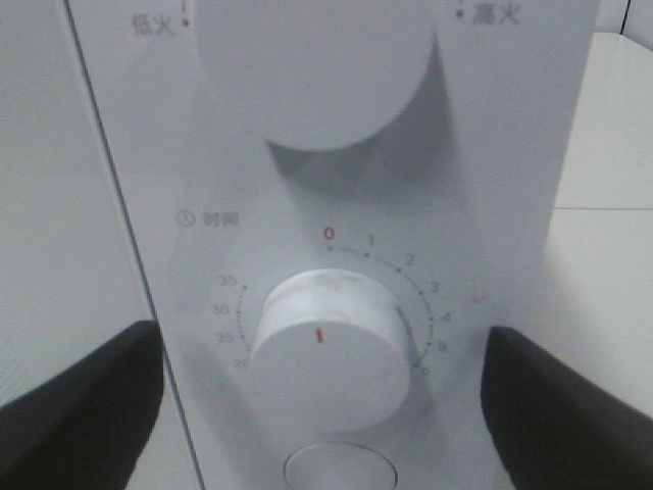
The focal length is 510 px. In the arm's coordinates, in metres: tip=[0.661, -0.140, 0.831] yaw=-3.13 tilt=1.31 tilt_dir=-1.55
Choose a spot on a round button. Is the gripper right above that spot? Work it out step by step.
Round button: pixel (322, 464)
Where the gripper would land: (327, 358)
Error right in the image ≈ -0.002 m
Error up in the image ≈ 0.006 m (as if seen from straight overhead; perspective puts the point's pixel below the landing spot)
Image right, in the arm's axes = (cos(yaw), sin(yaw)) = (cos(-3.13), sin(-3.13)) = (-1.000, -0.012)
Image up, in the arm's axes = (-sin(yaw), cos(yaw)) = (0.012, -1.000)
Move = error right × image right + error up × image up = -0.002 × (-1.000, -0.012) + 0.006 × (0.012, -1.000) = (0.002, -0.006) m
New position = tip + move = (0.661, -0.140) + (0.002, -0.006) = (0.663, -0.146) m
Length of the move = √(0.002² + (-0.006)²) = 0.006 m
Lined up (within 0.02 m)? 0.006 < 0.02, so yes
